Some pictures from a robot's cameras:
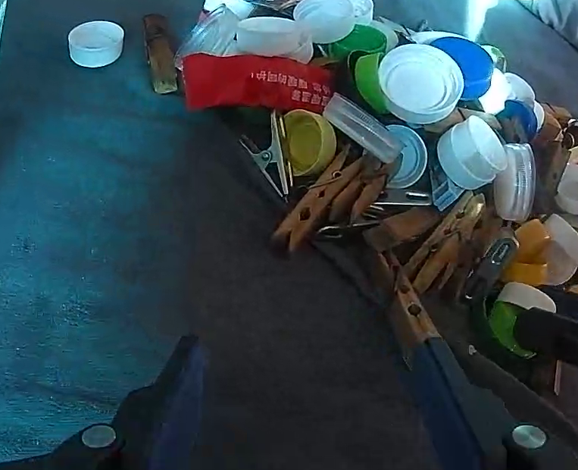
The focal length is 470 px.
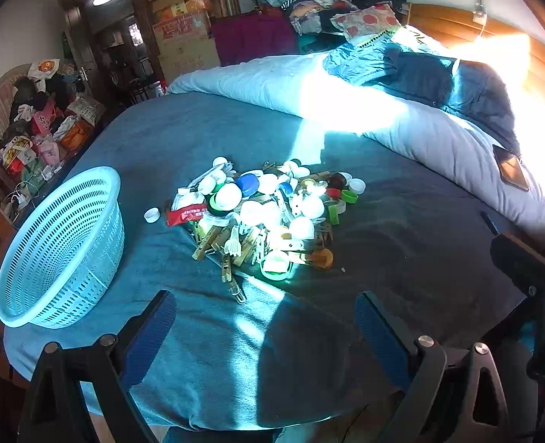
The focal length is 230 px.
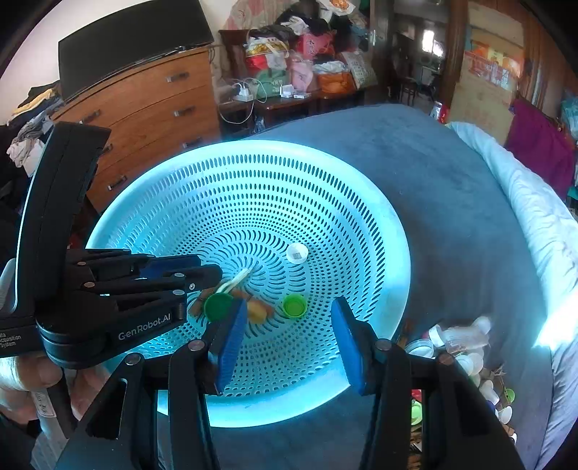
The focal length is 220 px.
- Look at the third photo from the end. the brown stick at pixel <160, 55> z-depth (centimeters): 21.5
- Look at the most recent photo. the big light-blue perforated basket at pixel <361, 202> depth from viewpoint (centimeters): 24.0
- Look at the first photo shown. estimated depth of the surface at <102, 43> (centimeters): 21.0
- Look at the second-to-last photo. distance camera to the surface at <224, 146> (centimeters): 53.7
